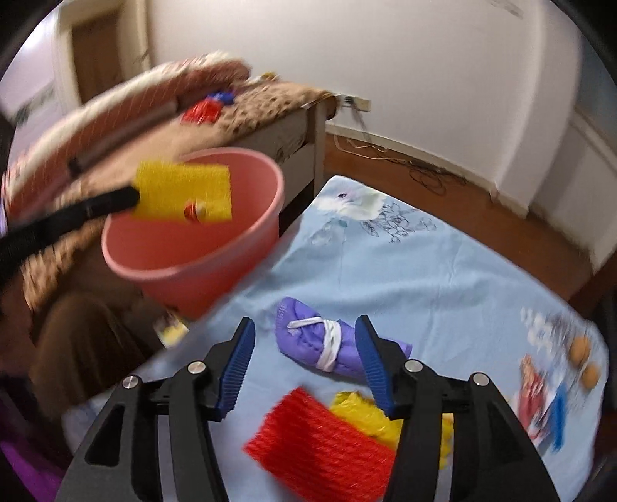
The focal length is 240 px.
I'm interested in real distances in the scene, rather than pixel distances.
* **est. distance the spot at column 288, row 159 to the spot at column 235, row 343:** 75.7 cm.
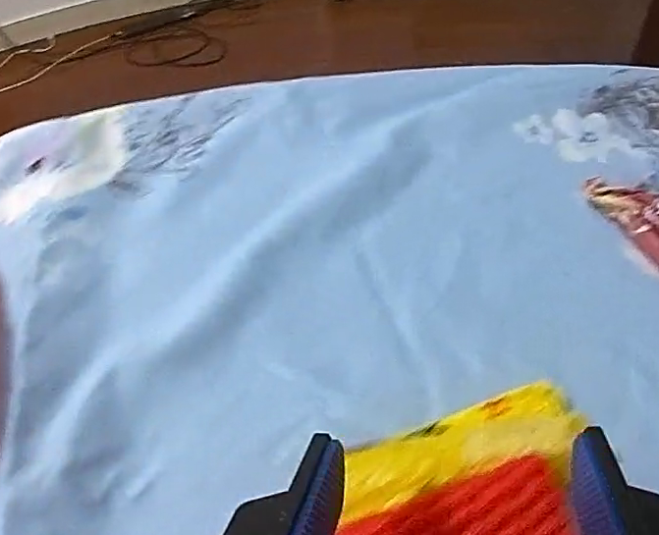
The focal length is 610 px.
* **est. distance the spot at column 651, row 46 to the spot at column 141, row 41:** 126.2 cm.
